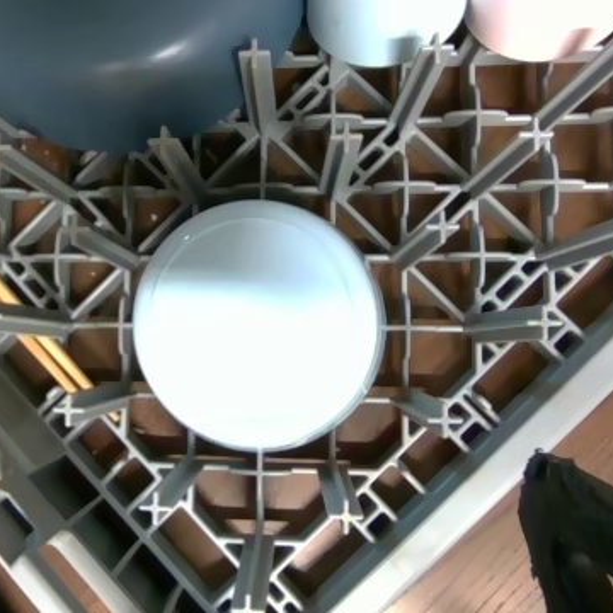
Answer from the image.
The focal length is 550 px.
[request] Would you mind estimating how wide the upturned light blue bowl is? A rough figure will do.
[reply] 4 inches
